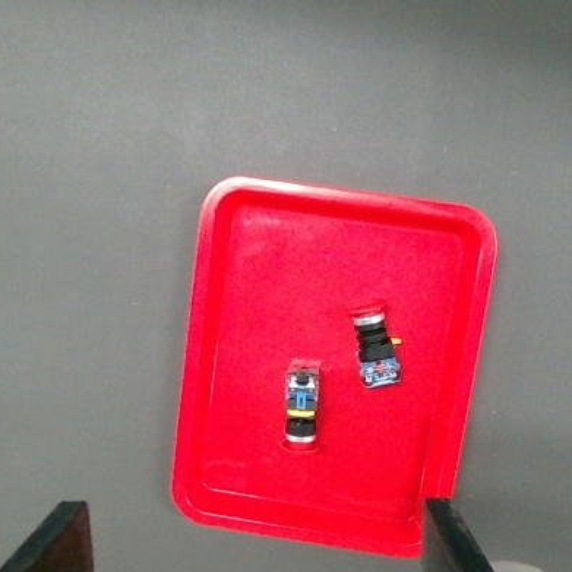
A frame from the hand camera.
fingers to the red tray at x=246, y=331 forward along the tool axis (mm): 387
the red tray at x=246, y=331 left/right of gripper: left
